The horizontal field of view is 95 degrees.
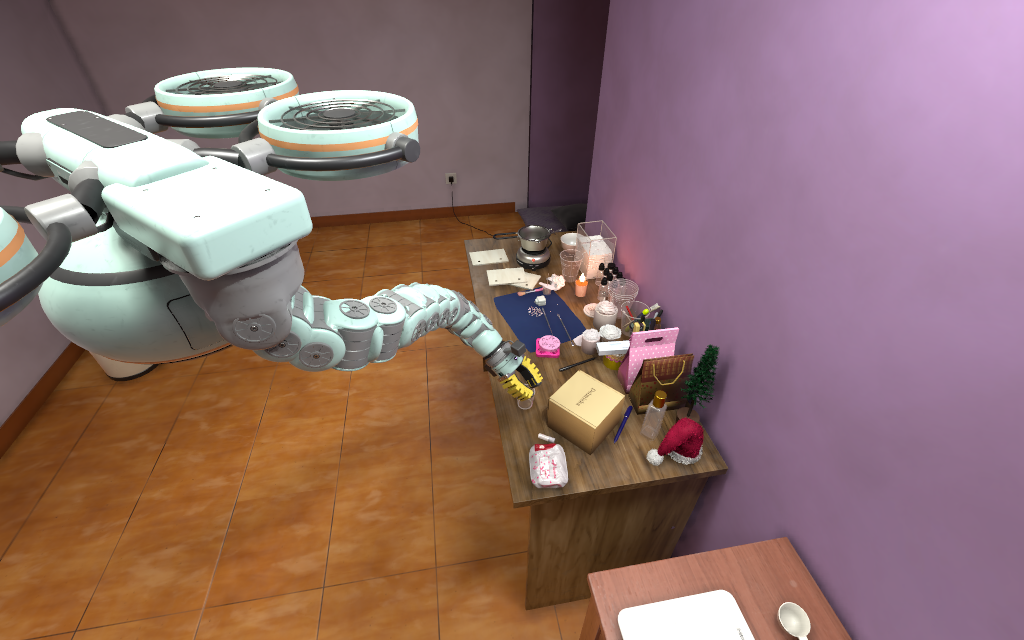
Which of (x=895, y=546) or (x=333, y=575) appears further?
(x=333, y=575)

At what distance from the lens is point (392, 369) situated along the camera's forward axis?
7.965 feet

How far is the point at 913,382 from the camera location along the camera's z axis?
2.145 feet

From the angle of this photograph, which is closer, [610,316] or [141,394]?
[610,316]

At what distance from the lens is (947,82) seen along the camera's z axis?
57.1cm

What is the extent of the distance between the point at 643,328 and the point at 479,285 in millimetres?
626

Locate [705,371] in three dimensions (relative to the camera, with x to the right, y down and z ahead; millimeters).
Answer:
(447, 119, 1080)

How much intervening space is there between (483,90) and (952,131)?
305.1 centimetres

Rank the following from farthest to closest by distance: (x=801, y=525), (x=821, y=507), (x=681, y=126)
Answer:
1. (x=681, y=126)
2. (x=801, y=525)
3. (x=821, y=507)

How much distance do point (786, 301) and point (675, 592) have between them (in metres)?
0.58

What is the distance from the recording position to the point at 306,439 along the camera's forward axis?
208.8 cm

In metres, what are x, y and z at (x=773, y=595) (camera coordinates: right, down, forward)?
(0.482, 0.508, 0.862)

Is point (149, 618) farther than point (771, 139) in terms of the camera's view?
Yes

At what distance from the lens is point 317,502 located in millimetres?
1856

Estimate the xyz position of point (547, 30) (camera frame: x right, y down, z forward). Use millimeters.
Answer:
(232, -1889, 3049)

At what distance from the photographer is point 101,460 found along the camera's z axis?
200.2 centimetres

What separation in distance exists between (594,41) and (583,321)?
8.115 feet

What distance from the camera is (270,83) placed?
2.951ft

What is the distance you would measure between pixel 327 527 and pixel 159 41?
2.94 metres

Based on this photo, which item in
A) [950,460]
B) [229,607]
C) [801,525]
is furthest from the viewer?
[229,607]

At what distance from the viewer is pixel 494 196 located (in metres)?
3.71

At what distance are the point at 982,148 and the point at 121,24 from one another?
3.79 meters

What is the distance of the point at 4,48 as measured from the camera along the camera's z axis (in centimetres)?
224.9
